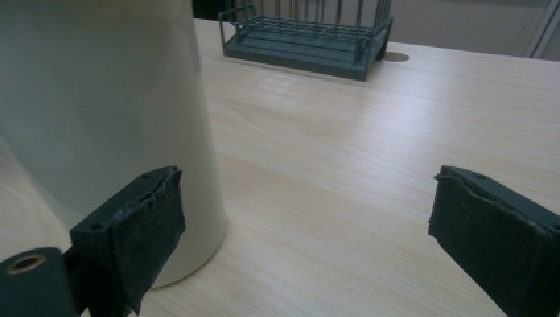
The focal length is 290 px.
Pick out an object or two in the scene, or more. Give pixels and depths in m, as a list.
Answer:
- tumbler (106, 112): 0.094 m
- rack (311, 36): 0.417 m

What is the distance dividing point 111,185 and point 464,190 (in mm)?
111

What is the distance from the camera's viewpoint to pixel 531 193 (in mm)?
201

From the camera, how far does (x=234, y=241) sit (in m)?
0.170

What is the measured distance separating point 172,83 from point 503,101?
1.185 feet

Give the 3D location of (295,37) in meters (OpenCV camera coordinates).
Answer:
(0.023, -0.178, 0.422)

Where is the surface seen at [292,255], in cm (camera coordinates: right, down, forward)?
(0.7, 5.5, 16.3)

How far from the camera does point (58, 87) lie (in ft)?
0.278

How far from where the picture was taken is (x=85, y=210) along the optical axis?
10.0cm

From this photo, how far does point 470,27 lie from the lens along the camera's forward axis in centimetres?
134.6

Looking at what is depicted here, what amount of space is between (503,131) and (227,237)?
26.9 cm

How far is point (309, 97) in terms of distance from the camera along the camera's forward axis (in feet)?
1.071

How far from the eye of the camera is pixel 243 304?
14.0 cm

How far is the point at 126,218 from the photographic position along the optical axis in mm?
61

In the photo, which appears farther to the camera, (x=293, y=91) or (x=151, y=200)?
(x=293, y=91)

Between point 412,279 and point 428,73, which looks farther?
point 428,73

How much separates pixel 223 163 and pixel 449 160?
18.3cm

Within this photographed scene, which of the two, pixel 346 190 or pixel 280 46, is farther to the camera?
pixel 280 46
